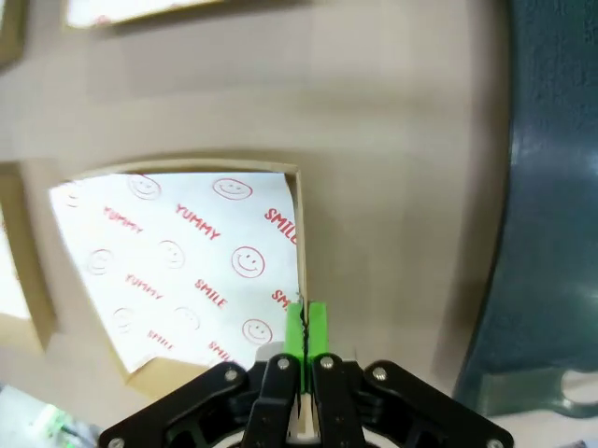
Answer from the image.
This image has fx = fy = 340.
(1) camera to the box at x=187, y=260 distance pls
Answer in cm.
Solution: 15.6 cm
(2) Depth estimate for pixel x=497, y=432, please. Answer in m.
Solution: 0.064 m
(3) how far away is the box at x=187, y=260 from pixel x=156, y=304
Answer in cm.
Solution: 3.6 cm
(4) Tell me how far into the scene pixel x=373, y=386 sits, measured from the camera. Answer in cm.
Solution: 9.2 cm
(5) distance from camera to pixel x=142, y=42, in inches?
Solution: 5.6 in
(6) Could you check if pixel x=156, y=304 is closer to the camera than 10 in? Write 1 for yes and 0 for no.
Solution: 1
